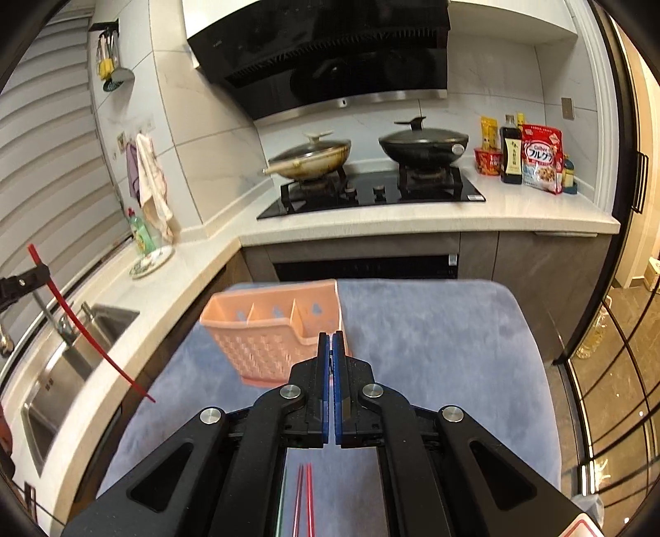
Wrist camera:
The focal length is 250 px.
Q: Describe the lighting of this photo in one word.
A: Bright
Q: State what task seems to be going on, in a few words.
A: Probably putting chopsticks into a basket
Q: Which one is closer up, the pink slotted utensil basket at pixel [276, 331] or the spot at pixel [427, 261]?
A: the pink slotted utensil basket at pixel [276, 331]
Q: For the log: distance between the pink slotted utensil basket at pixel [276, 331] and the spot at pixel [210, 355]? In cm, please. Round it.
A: 25 centimeters
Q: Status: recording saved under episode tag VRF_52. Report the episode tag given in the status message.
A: VRF_52
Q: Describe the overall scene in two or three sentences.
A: A wide-angle view shows a kitchen with pale counters, a sink on the left, and two lidded pans on a black stove under a dark range hood. In front of the counter, a peach-pink plastic basket sits on a blue-grey cloth-like surface, with black gripper jaws reaching in from the bottom. A few thin red sticks are also visible, one of them held by a dark gripper at the left edge.
